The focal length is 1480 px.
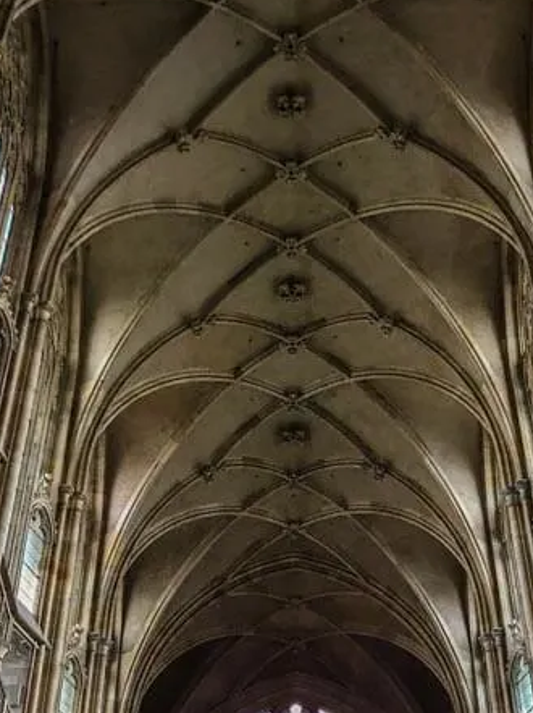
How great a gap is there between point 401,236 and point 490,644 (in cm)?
701

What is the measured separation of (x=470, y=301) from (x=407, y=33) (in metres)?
4.73

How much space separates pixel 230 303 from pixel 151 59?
15.8 feet

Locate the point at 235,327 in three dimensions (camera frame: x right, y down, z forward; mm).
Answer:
(-513, -478, 24191)

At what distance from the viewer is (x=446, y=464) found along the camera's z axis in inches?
993

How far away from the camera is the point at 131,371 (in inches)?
922

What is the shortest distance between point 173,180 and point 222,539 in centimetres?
849

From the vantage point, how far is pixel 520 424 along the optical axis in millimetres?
21909

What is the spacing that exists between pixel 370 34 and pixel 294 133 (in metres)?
2.03

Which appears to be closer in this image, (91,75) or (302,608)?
(91,75)

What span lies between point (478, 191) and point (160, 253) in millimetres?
5164

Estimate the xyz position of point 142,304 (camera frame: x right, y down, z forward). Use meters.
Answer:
(-1.92, -0.81, 23.01)

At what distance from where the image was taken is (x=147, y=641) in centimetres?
2715

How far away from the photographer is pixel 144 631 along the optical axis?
27.1m

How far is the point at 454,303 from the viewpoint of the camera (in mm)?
23031

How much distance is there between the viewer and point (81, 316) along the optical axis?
23169mm

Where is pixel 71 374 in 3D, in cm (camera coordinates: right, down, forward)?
(-298, 27, 2274)

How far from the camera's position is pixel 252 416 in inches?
1016

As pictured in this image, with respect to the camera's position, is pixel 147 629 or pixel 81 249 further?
pixel 147 629

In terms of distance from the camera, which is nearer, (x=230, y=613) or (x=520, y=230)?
(x=520, y=230)

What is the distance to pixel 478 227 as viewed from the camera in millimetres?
22655
